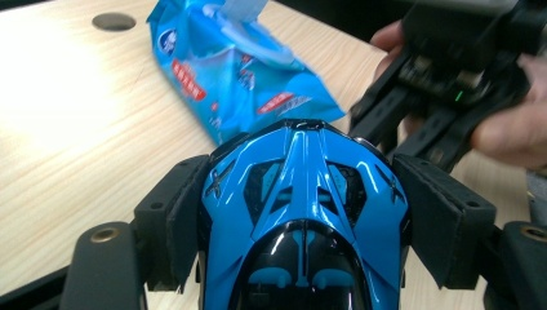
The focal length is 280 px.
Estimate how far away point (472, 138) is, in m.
0.146
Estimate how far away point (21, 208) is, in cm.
18.7
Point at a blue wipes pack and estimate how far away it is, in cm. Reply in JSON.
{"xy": [245, 85], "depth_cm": 23.2}
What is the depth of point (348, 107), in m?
0.332
